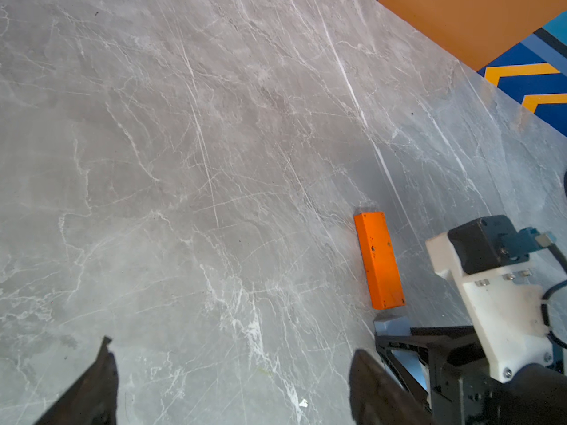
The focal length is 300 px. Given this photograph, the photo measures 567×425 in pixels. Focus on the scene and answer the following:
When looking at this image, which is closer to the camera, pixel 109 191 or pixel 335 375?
pixel 109 191

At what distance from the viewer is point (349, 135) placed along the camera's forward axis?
14.47 inches

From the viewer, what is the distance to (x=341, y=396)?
0.28m

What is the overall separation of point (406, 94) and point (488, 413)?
1.142 feet

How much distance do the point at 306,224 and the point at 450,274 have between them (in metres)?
0.12

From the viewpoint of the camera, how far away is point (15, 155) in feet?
0.68

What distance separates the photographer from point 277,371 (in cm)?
25.9

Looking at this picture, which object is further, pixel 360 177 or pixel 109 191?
pixel 360 177

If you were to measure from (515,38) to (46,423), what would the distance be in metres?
0.64

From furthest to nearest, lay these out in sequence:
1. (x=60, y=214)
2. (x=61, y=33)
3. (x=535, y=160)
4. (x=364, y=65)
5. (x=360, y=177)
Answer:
(x=535, y=160) → (x=364, y=65) → (x=360, y=177) → (x=61, y=33) → (x=60, y=214)

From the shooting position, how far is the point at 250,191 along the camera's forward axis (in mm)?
291

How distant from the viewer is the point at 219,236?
0.872ft

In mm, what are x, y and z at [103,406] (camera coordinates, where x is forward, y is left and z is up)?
(72, 46, -46)

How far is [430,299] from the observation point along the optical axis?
353 millimetres

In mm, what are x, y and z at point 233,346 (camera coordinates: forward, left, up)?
(248, 43, -103)

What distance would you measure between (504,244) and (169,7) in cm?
36.5

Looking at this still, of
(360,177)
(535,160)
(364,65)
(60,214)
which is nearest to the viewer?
(60,214)

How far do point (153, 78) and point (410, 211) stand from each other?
1.039 feet

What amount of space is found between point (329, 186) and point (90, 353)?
0.26 m

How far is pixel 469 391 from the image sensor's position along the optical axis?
8.51 inches

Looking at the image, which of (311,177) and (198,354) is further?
(311,177)

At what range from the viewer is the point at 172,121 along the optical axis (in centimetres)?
27.3

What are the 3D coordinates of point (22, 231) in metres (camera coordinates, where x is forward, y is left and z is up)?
(0.198, 0.197, -0.014)
